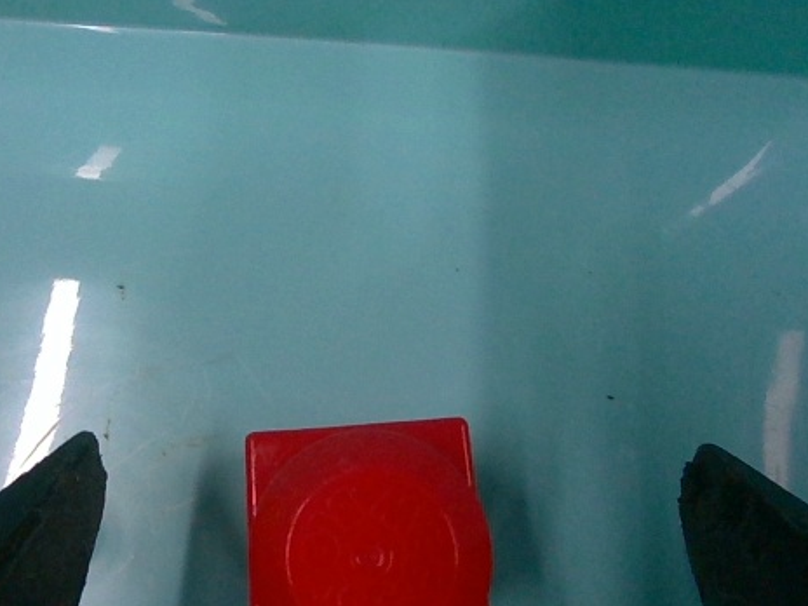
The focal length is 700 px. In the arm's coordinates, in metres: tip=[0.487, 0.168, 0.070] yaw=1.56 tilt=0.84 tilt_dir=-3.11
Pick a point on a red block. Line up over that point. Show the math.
Red block: at (366, 552)
Where the gripper would land: (390, 464)
Offset right in the picture: about -0.004 m
Offset up in the picture: about -0.011 m
Picture right, in the arm's axes = (cos(yaw), sin(yaw)) = (cos(1.56), sin(1.56)) = (0.011, 1.000)
Picture up, in the arm's axes = (-sin(yaw), cos(yaw)) = (-1.000, 0.011)
Move = offset right * picture right + offset up * picture up = -0.004 * (0.011, 1.000) + (-0.011) * (-1.000, 0.011) = (0.011, -0.004) m
New position = tip + move = (0.487, 0.168) + (0.011, -0.004) = (0.498, 0.164) m
Length of the move = sqrt(0.011^2 + (-0.004)^2) = 0.012 m
Lined up to begin with (within 0.02 m)? 0.012 < 0.02, so yes
